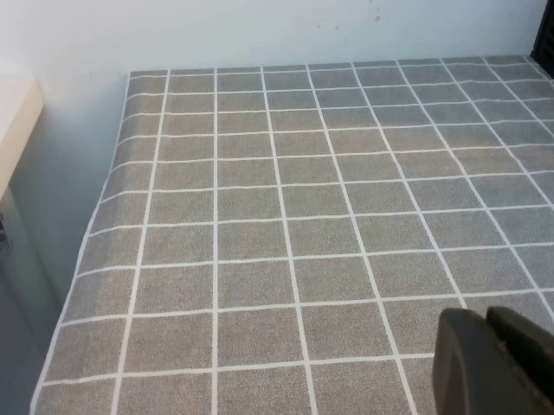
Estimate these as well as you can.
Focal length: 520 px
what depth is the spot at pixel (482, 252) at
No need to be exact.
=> Approx. 358 mm.
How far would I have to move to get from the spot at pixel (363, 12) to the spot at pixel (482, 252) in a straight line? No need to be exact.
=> Approx. 327 mm.
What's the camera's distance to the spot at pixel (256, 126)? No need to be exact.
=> Approx. 492 mm.
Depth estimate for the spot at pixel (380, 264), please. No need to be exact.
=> Approx. 349 mm.
